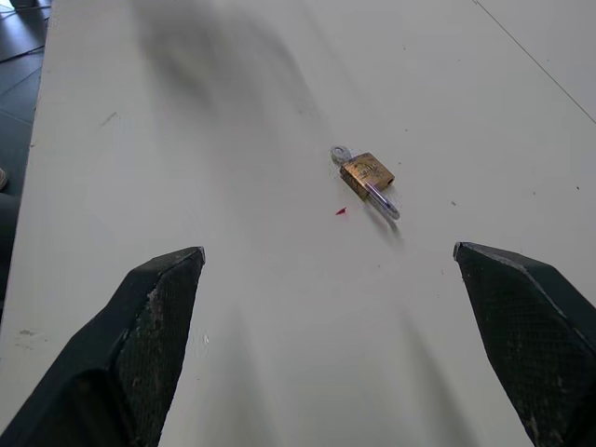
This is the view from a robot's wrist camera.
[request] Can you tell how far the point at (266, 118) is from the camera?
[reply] Estimated at 240 millimeters.
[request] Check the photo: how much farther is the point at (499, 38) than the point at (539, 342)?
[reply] 253 millimeters behind.
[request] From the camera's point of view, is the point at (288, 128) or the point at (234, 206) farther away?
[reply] The point at (288, 128) is farther.
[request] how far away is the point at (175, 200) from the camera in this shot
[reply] About 199 millimeters.
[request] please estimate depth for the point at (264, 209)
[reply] Around 201 millimeters.
